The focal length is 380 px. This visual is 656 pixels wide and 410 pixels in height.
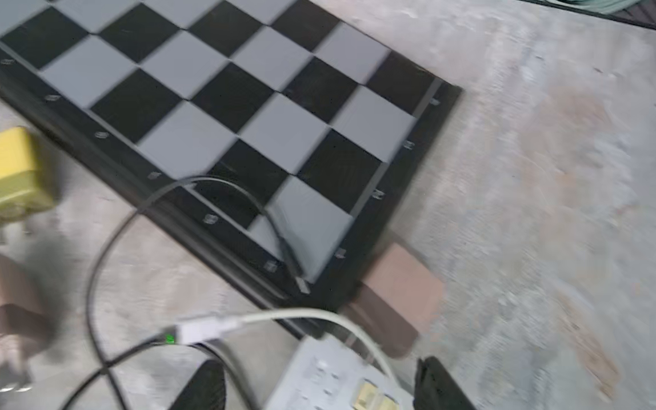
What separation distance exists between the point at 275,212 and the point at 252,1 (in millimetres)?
156

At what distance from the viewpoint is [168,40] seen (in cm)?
24.0

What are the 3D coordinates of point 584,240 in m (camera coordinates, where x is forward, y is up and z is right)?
(0.288, -0.021, 0.183)

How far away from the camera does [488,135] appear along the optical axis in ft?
1.016

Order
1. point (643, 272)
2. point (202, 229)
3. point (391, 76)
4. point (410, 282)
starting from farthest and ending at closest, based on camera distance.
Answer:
point (643, 272), point (391, 76), point (410, 282), point (202, 229)

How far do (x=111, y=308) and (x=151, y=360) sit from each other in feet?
0.116

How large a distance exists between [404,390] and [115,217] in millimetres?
193

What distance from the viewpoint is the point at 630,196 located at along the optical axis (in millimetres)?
312

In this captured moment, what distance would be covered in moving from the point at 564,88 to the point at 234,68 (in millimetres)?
291

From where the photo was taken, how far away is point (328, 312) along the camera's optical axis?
189mm

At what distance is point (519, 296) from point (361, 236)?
12.3 cm

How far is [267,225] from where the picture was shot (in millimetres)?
205

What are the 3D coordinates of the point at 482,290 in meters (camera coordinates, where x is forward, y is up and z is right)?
(0.259, -0.049, 0.098)

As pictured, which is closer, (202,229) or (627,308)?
(202,229)

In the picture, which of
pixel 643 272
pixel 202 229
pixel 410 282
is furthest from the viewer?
pixel 643 272

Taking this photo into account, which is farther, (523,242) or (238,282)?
(523,242)

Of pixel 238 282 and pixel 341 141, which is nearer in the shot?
pixel 238 282

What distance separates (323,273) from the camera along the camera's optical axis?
7.92 inches

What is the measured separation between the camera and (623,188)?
313mm

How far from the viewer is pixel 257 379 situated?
0.216 meters

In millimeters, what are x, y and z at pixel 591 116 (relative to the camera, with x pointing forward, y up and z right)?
(337, 73, 227)

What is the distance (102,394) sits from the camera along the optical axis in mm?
201

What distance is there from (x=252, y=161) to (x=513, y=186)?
0.197 metres
